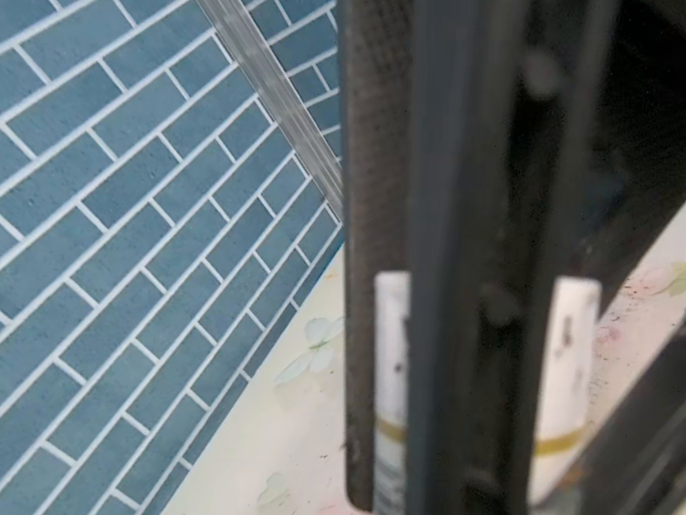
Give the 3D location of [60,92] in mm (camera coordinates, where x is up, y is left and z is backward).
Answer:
(144, 270, -616)

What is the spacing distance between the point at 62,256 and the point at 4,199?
0.062 metres

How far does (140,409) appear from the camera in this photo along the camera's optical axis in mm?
610

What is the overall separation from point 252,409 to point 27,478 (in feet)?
0.695

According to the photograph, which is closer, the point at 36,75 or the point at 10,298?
the point at 10,298

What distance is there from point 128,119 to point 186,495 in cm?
38.8

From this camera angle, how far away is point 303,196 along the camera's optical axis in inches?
32.34

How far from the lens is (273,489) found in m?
0.493

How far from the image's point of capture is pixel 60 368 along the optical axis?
567mm

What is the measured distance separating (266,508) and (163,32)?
524mm

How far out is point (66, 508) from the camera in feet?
1.787

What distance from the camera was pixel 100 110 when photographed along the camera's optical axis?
0.640 metres

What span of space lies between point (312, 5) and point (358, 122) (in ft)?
2.220

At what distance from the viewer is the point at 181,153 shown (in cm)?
69.7

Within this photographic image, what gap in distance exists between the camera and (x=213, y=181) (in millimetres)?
720

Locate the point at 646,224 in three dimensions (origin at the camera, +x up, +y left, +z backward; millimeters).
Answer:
(5, -51, -81)

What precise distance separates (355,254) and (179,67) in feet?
2.293

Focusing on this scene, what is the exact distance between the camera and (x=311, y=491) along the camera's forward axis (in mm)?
459

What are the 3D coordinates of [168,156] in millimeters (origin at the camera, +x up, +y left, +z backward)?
(101, 193, -684)
